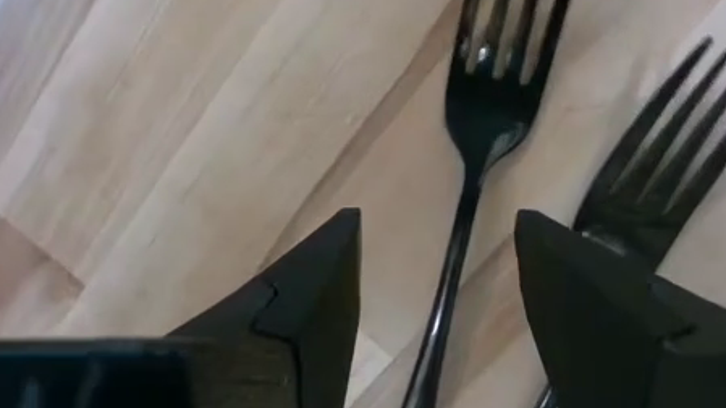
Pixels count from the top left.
- finger-to-dark fork at (637, 206) gap: 5.7 centimeters
